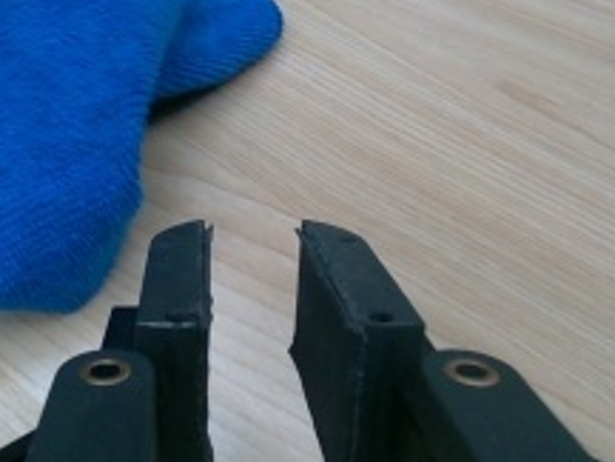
the point at (434, 61) camera range: 9.2 inches
camera range to the point at (214, 21): 8.2 inches
depth to the point at (49, 104): 6.0 inches
